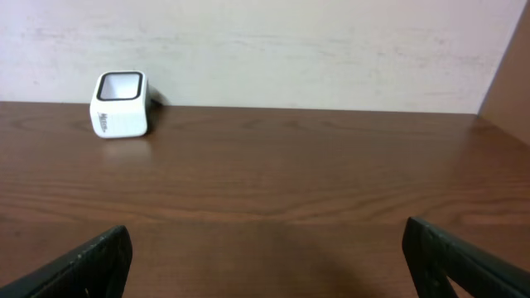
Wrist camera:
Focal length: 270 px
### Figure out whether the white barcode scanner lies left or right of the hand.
Left

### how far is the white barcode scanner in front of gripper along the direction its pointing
About 36.8 centimetres

